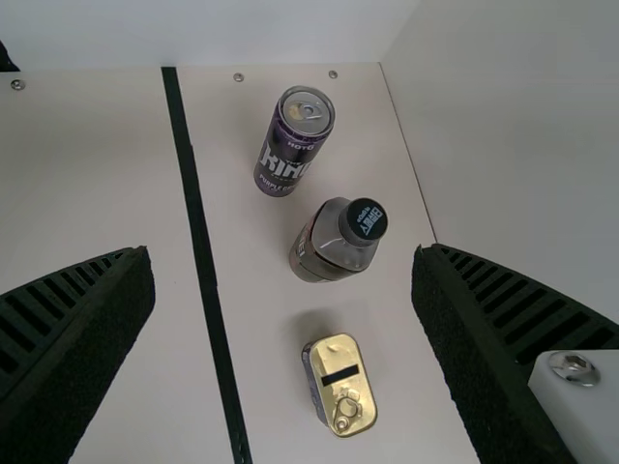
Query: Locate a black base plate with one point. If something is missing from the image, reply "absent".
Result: absent
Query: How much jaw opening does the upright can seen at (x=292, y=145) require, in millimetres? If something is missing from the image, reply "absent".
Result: roughly 55mm
